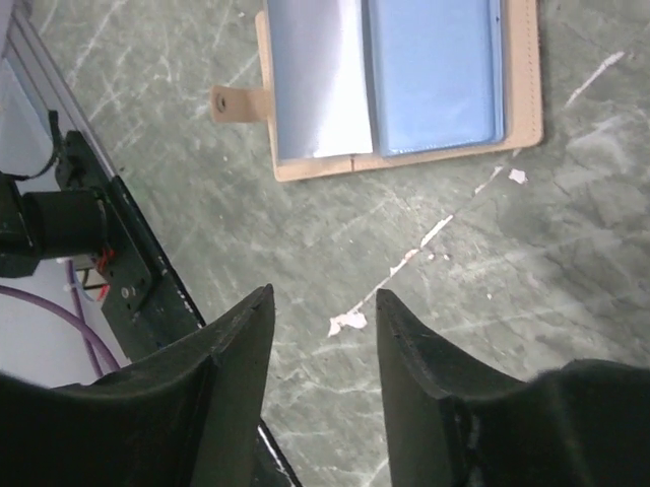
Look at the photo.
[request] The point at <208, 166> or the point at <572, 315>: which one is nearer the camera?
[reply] the point at <572, 315>
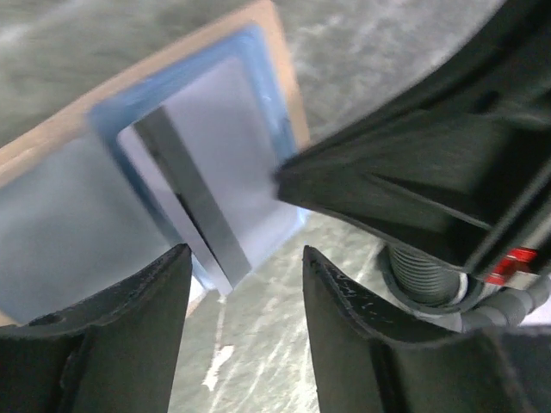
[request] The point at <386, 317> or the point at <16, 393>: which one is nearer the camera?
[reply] the point at <16, 393>
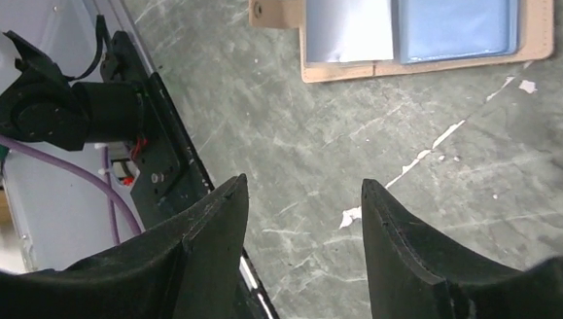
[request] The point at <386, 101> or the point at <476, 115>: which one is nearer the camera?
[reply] the point at <476, 115>
